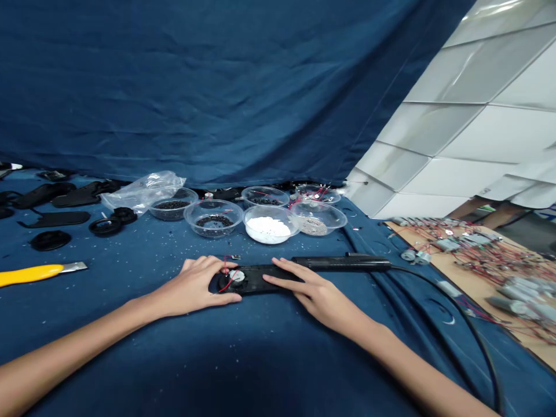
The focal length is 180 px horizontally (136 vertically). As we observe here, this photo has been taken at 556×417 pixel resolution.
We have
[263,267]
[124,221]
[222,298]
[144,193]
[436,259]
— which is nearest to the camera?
[222,298]

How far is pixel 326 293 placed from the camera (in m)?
0.275

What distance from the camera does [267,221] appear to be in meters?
0.485

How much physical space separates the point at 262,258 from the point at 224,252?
84 mm

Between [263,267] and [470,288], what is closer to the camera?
[263,267]

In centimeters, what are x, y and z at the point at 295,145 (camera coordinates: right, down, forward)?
(4.4, -23.6, 53.6)

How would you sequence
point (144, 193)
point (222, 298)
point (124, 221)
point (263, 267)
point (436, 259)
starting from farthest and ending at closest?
1. point (436, 259)
2. point (144, 193)
3. point (124, 221)
4. point (263, 267)
5. point (222, 298)

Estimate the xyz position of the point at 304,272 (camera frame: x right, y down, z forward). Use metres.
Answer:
(0.040, 0.138, 0.313)

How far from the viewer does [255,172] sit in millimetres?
551

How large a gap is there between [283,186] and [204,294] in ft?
1.860

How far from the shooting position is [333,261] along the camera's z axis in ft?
1.307

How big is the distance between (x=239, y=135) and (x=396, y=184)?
467mm

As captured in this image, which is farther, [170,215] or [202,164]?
[202,164]

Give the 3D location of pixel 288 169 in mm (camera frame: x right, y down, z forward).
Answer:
(28, -166, 602)

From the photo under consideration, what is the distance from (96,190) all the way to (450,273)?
92.5cm

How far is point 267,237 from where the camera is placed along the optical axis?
1.419 feet

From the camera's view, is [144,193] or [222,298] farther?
[144,193]

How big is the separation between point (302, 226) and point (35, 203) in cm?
69.9

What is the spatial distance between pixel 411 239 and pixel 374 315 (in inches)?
12.81

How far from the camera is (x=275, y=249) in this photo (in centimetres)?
42.8

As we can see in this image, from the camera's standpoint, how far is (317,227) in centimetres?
52.3

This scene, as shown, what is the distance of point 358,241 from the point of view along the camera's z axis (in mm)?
528

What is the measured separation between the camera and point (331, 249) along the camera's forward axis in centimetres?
47.3
